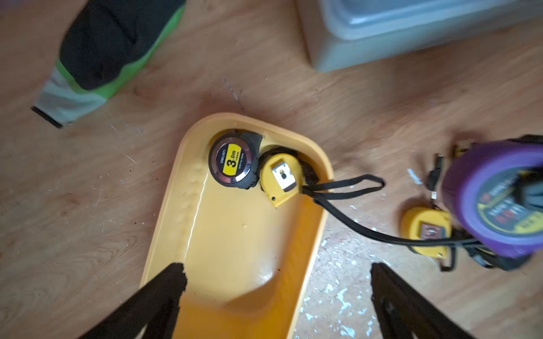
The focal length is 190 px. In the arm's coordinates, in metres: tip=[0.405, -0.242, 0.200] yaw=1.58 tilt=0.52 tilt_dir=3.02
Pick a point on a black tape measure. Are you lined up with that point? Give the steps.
Black tape measure: at (234, 150)
Going straight down, the gripper lands at: (263, 210)
Error right in the picture ≈ -0.034 m
Error up in the picture ≈ 0.073 m
Picture right, in the arm's axes = (cos(yaw), sin(yaw)) = (cos(1.58), sin(1.58)) = (-0.009, 1.000)
Picture up, in the arm's axes = (-sin(yaw), cos(yaw)) = (-1.000, -0.009)
Move = error right × picture right + error up × picture up = -0.034 × (-0.009, 1.000) + 0.073 × (-1.000, -0.009) = (-0.073, -0.035) m
Goal = tip + move = (0.405, -0.242) + (-0.073, -0.035) = (0.332, -0.277) m
Distance to move = √((-0.073)² + (-0.035)²) = 0.081 m
Lined up (within 0.02 m)? 0.081 ≥ 0.02, so no
